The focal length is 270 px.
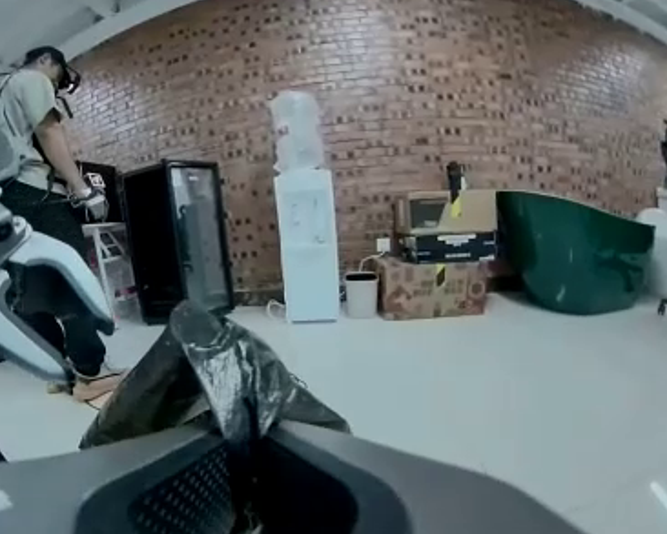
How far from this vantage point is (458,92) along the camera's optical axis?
1779 millimetres

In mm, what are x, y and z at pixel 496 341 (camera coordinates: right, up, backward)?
(795, -339, -1276)

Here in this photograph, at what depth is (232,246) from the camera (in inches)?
74.51

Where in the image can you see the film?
[215, 356]

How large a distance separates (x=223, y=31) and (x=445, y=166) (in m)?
1.850

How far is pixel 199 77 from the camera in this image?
1633 millimetres

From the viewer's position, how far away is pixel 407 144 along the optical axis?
183.6 centimetres

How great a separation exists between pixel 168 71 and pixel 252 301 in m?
1.909

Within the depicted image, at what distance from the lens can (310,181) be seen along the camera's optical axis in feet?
4.726

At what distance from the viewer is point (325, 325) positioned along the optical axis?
5.132 feet

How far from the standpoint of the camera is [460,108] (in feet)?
5.914

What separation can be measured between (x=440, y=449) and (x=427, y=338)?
0.728 meters

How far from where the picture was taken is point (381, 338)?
4.548 feet

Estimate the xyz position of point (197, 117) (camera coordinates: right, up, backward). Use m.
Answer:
(-0.918, 1.113, -1.693)

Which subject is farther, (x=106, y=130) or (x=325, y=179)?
(x=106, y=130)

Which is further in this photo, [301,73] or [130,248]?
[301,73]

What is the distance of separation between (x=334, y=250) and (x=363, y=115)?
983 mm
